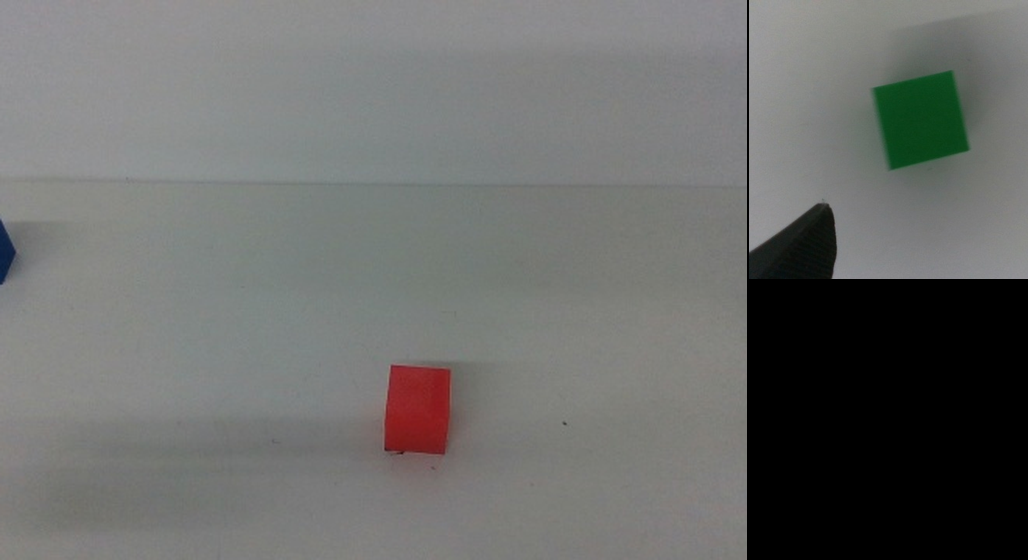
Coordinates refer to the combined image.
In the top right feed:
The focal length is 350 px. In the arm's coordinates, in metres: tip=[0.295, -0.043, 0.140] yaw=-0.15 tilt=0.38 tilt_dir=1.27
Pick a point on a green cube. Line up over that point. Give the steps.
Green cube: pixel (921, 118)
Where the gripper would land: (921, 186)
Offset right in the image ≈ -0.003 m
Offset up in the image ≈ 0.045 m
Image right, in the arm's axes = (cos(yaw), sin(yaw)) = (cos(-0.15), sin(-0.15)) = (0.989, -0.149)
Image up, in the arm's axes = (-sin(yaw), cos(yaw)) = (0.149, 0.989)
Move = offset right × image right + offset up × image up = -0.003 × (0.989, -0.149) + 0.045 × (0.149, 0.989) = (0.004, 0.045) m
New position = tip + move = (0.295, -0.043) + (0.004, 0.045) = (0.299, 0.002) m
Length of the move = √(0.004² + 0.045²) = 0.045 m
Lined up before moving (within 0.02 m)? 0.045 ≥ 0.02, so no
